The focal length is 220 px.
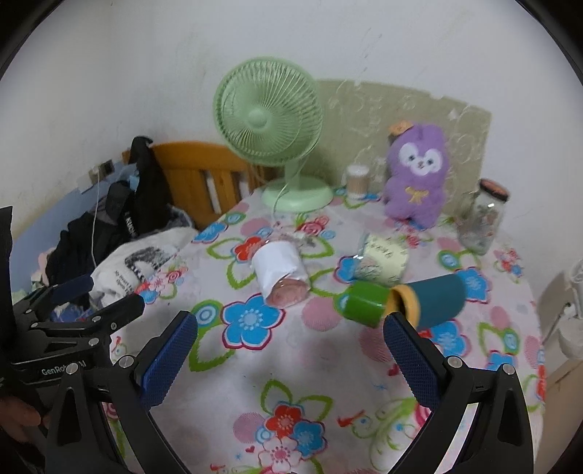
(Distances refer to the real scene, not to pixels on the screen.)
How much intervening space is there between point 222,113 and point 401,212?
0.413m

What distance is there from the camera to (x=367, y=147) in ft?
1.566

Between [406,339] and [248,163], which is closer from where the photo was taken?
[406,339]

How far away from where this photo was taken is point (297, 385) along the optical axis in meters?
0.214

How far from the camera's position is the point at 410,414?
16.7 centimetres

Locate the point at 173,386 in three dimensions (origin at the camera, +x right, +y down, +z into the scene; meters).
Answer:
(-0.142, 0.166, 0.208)

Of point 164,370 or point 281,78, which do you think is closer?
point 164,370

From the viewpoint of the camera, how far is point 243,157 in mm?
425

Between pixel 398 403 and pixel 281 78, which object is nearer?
pixel 398 403

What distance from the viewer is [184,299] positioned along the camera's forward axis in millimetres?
315

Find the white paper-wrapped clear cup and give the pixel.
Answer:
[282,274]

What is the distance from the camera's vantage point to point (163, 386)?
0.218 feet

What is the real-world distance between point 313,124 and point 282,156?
8.5 cm

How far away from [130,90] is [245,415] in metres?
1.266

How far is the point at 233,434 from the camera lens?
0.169 meters

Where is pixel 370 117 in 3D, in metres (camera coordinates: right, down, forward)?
(0.185, -0.304, 0.429)

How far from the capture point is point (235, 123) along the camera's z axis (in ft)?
1.171

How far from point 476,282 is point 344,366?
28.5 centimetres
